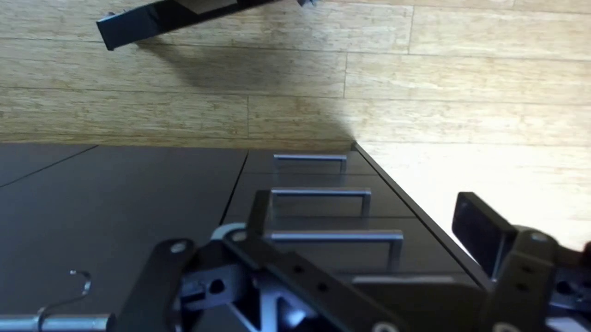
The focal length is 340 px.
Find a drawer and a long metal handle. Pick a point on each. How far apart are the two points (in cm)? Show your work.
Drawer: at (265, 162), depth ≈ 86.6 cm
Long metal handle: at (339, 158), depth ≈ 82.6 cm
Difference in the image plane ≈ 18.4 cm
Depth difference = 86.6 - 82.6 = 4.0 cm
Total distance = sqrt(difference in the image plane^2 + depth difference^2) = sqrt(18.4^2 + 4.0^2) = 18.8 cm
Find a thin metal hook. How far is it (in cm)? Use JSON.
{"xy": [42, 312], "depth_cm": 27.3}
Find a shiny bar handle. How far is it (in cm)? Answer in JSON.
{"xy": [310, 192], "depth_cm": 59.0}
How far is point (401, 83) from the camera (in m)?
1.070
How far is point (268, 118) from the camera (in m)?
1.083
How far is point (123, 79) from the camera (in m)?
1.026
